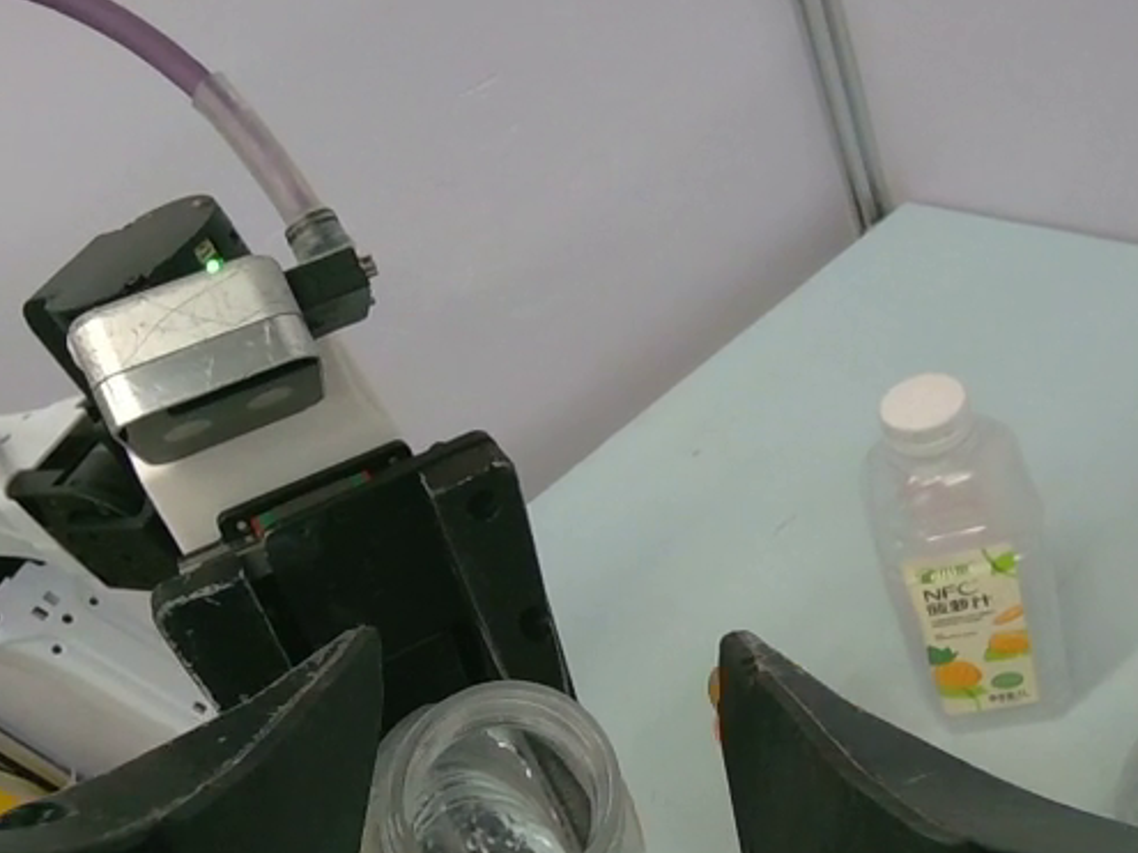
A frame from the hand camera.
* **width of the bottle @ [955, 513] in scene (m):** 0.074
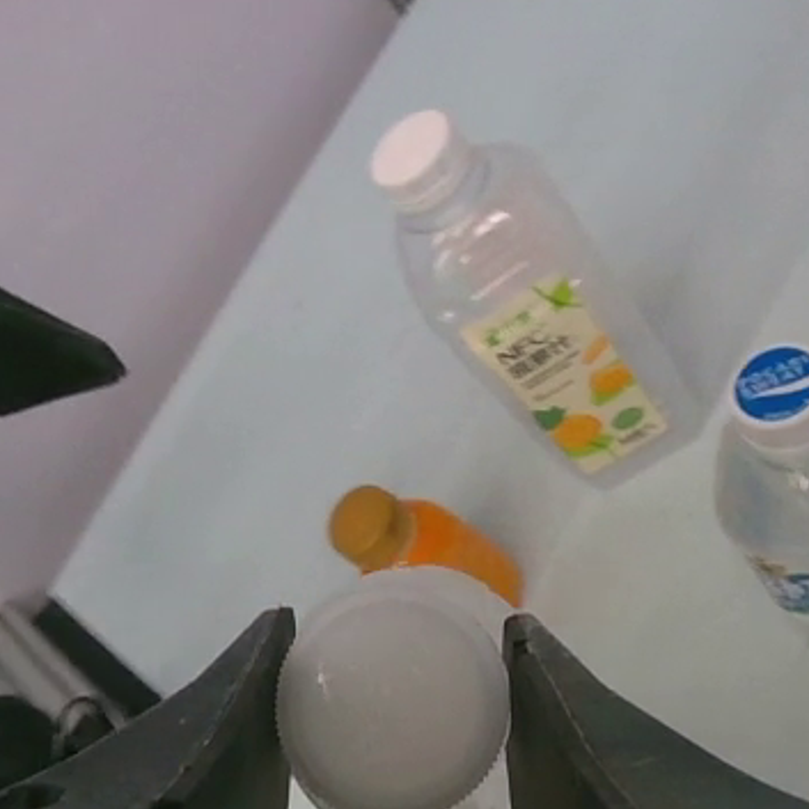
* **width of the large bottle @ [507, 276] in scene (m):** 0.073
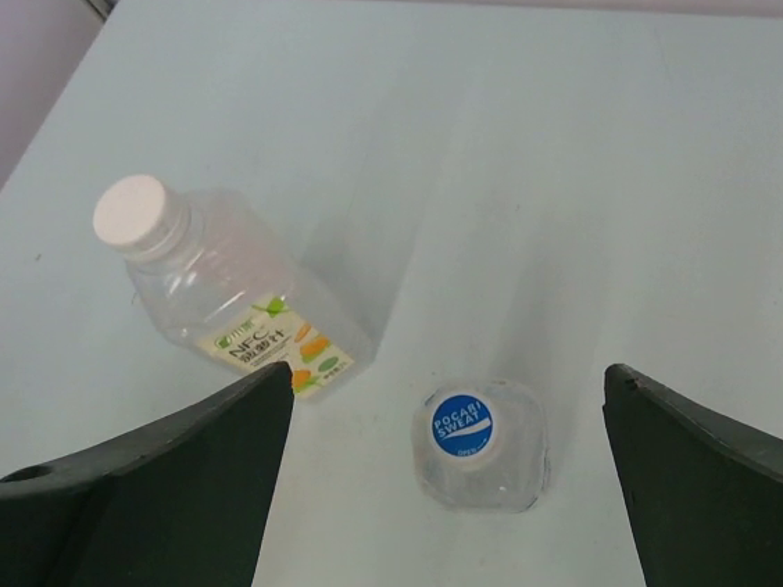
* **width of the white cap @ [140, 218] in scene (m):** 0.042
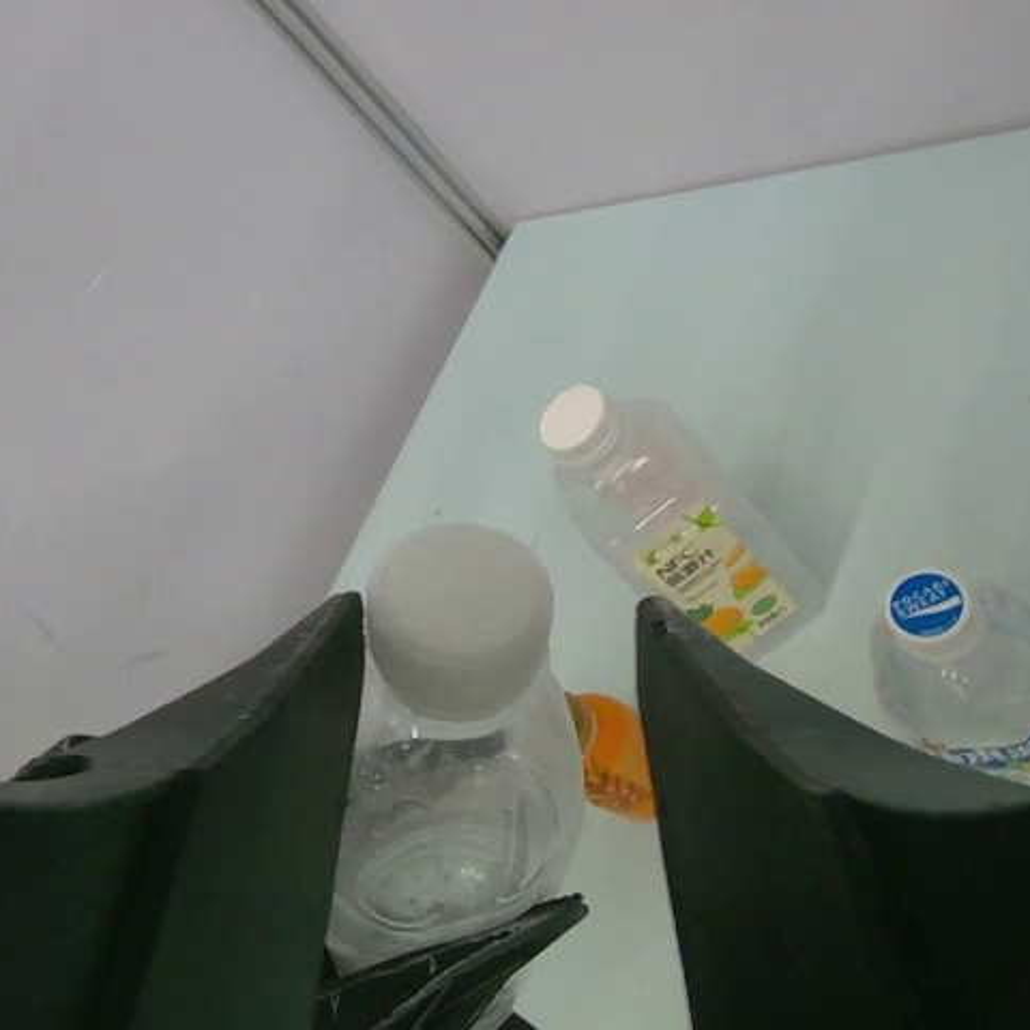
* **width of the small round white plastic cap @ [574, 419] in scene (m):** 0.038
